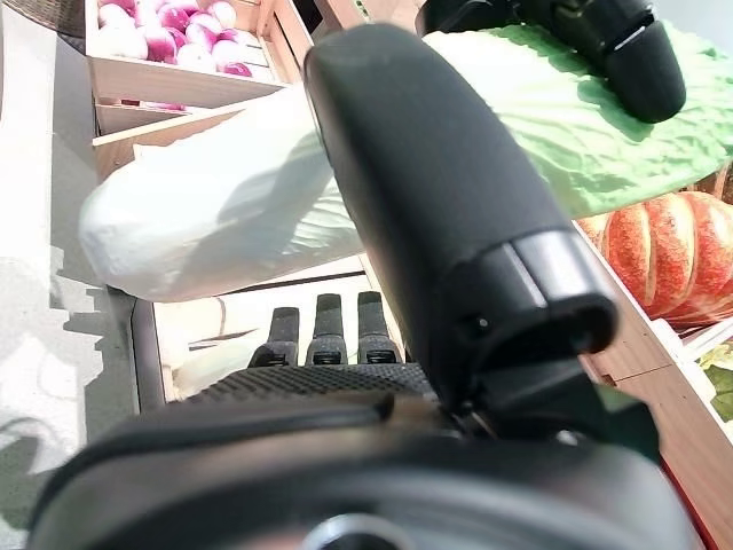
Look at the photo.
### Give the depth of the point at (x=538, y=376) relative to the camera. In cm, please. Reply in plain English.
Somewhere near 6.1 centimetres.

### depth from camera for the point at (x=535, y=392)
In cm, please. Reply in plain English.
6.0 centimetres.

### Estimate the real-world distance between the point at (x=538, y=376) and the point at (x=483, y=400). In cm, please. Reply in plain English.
They're about 1.0 centimetres apart.

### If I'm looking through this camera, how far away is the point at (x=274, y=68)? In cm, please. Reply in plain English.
Approximately 80.9 centimetres.

